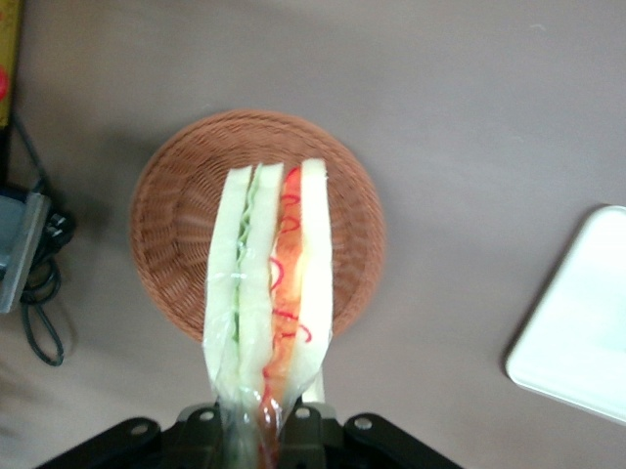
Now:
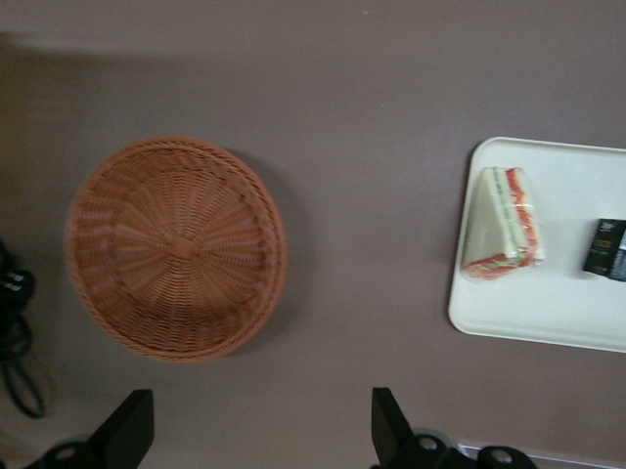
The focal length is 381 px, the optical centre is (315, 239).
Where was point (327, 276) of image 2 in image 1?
[399, 297]
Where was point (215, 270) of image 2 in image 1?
hidden
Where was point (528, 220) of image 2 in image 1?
out of view
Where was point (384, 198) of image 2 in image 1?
[483, 236]
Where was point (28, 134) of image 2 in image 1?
[102, 54]
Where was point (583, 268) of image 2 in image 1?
out of view
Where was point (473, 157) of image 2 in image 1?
[589, 219]
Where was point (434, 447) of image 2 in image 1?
on the gripper
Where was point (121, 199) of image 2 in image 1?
[202, 165]
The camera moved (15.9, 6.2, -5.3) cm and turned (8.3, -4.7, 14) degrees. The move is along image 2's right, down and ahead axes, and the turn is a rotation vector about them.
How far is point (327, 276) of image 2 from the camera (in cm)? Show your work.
In image 1: (399, 297)
Lens distortion: small
Corrected for the turn = (399, 297) rotated by (-8.3, 4.7, -14) degrees = (454, 329)
Shift in x = 454 - 327 = 127 px
Pixels from centre = 454 - 315 = 139 px
Depth = (focal length · move right - pixels from centre · move ahead) / shift = (381 · 15.9 - 139 · (-5.3)) / 127 = (6057.9 - (-736.7)) / 127 = 6794.6 / 127 = 53.5 cm
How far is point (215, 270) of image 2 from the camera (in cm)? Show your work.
In image 1: hidden, so can't triangulate
Depth ≈ 52.6 cm
